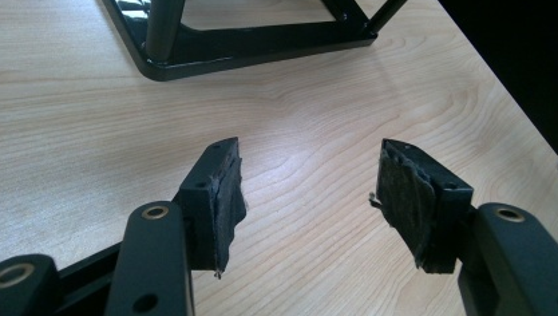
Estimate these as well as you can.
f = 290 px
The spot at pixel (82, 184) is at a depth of 14.3 centimetres.
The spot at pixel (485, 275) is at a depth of 6.3 centimetres.
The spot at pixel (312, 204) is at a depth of 20.1 centimetres.
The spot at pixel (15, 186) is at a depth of 13.1 centimetres.
